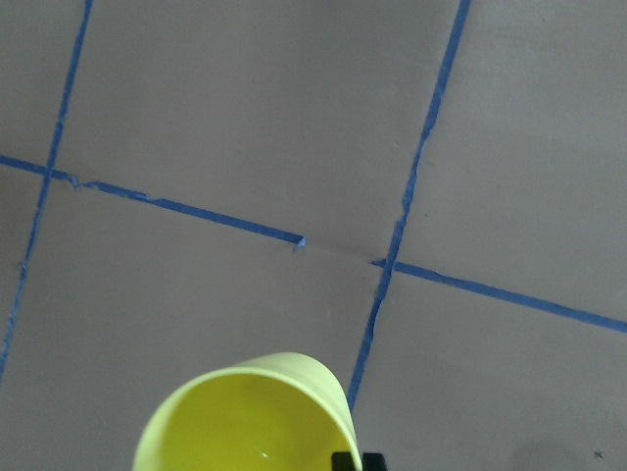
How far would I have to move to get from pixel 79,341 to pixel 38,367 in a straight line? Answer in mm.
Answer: 60
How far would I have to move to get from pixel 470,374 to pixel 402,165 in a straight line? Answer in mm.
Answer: 216
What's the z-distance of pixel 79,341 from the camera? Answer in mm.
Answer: 505
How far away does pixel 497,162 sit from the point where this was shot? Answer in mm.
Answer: 440
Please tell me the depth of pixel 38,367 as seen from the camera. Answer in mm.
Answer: 512
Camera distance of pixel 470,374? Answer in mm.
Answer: 442
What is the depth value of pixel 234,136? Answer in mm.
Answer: 480
